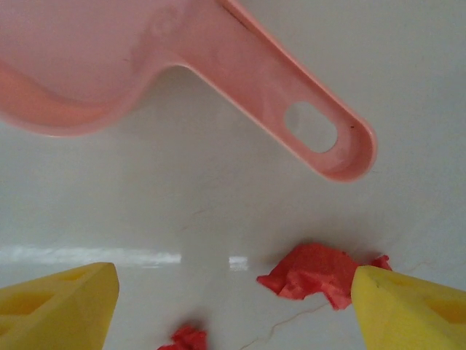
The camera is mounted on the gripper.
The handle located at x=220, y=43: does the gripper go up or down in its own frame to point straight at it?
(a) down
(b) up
(b) up
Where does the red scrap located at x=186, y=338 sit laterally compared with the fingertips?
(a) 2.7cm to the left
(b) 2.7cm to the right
(a) 2.7cm to the left
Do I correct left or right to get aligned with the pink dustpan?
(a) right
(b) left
(b) left
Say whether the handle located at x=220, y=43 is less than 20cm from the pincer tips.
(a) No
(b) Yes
(b) Yes
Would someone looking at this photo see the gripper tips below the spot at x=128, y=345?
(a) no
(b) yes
(a) no
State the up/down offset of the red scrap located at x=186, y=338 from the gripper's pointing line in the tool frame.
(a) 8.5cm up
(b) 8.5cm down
(b) 8.5cm down
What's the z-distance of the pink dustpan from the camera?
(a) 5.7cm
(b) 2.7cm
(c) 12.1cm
(c) 12.1cm
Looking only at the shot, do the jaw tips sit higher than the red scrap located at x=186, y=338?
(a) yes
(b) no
(a) yes
